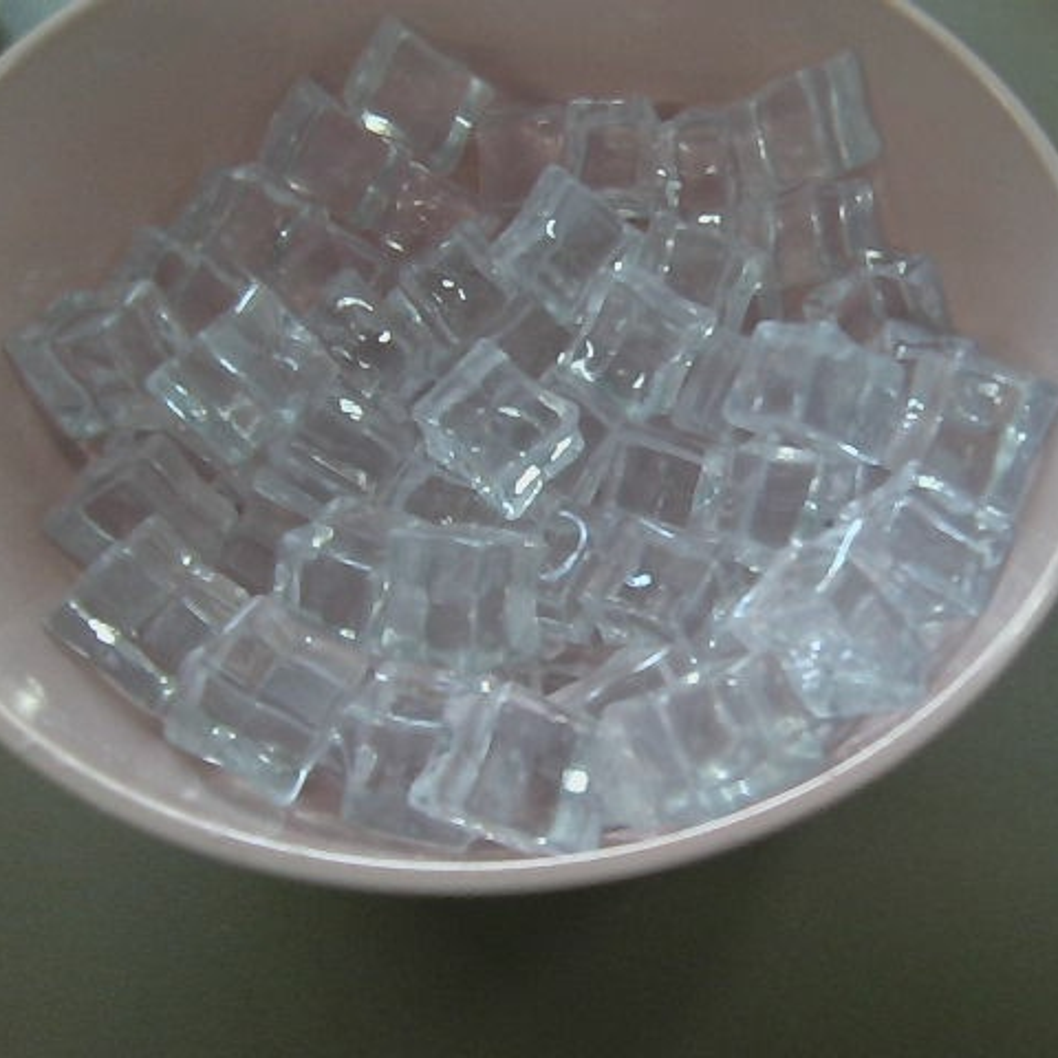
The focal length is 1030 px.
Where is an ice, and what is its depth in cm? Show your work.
Position in the image: (148, 600)
Endpoints: (99, 671), (195, 555)
Size in pixels = sqrt((195 - 99)^2 + (671 - 555)^2) = 151 px
True size ≈ 2.6 cm
Distance from the camera = focal length * true size / size in pixels = 1030 * 2.6 / 151 = 17.7 cm
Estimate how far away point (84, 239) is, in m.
0.198
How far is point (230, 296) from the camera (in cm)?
20.8
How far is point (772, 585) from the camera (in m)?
0.167
